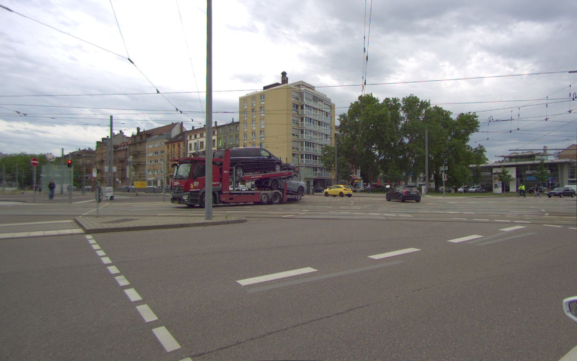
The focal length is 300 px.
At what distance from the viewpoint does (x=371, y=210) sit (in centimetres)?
1389

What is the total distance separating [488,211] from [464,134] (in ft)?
201

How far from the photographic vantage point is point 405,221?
33.1ft

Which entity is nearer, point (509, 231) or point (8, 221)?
point (509, 231)

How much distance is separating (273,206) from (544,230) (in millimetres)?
11205

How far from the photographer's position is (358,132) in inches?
2340

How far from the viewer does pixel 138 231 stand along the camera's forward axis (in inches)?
308

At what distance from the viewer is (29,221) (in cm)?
942

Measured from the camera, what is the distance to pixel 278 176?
2238 cm

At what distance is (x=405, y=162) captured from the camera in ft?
213

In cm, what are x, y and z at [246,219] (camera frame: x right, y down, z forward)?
(-155, 122, 1035)

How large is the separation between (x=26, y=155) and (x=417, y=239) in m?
26.9

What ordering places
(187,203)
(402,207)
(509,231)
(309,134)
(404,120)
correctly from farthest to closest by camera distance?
(309,134) > (404,120) > (187,203) > (402,207) > (509,231)

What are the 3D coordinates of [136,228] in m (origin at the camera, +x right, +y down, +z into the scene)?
(-4.31, 1.21, 8.25)

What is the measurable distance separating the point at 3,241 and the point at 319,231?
7240 mm

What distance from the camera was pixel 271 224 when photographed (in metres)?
9.35

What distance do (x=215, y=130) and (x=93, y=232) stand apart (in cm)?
7547

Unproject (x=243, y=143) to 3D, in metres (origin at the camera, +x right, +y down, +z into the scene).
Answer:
(-11.59, -9.20, 72.82)

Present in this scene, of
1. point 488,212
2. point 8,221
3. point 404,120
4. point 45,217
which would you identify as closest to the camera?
point 8,221

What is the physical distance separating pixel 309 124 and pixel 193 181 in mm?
54564

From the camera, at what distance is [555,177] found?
7055cm

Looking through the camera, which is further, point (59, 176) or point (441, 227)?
point (59, 176)

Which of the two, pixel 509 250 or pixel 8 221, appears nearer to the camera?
pixel 509 250
